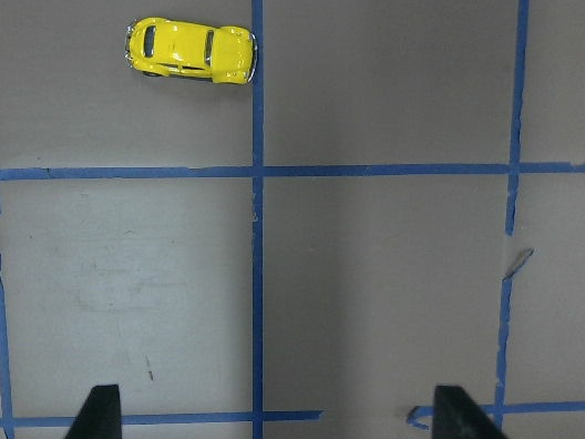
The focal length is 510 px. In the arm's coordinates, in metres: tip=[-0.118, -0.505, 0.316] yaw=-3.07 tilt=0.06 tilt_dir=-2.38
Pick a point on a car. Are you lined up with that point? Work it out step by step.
Car: at (162, 48)
Where the gripper would land: (234, 248)
Error right in the image ≈ -0.058 m
Error up in the image ≈ 0.176 m
Image right, in the arm's axes = (cos(yaw), sin(yaw)) = (cos(-3.07), sin(-3.07)) = (-0.997, -0.072)
Image up, in the arm's axes = (-sin(yaw), cos(yaw)) = (0.072, -0.997)
Move = error right × image right + error up × image up = -0.058 × (-0.997, -0.072) + 0.176 × (0.072, -0.997) = (0.070, -0.171) m
New position = tip + move = (-0.118, -0.505) + (0.070, -0.171) = (-0.048, -0.676) m
Length of the move = √(0.070² + (-0.171)²) = 0.185 m
Lined up (within 0.02 m)? 0.185 ≥ 0.02, so no
